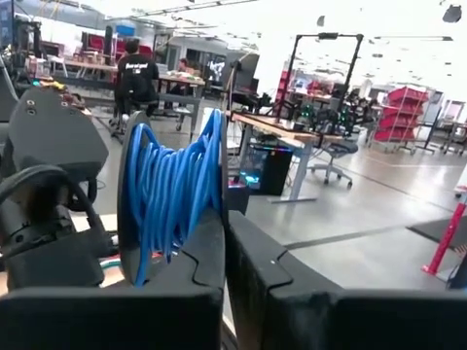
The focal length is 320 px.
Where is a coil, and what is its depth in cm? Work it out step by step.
Position in the image: (172, 185)
Endpoints: (127, 197), (221, 198)
Size in pixels = sqrt((221 - 127)**2 + (198 - 197)**2) = 94 px
Actual size ~ 3.7 cm
Depth = focal length * actual size / size in pixels = 320 * 3.7 / 94 = 12.6 cm
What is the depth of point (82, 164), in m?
0.22
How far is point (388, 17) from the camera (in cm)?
470.4
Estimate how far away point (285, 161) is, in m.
3.38
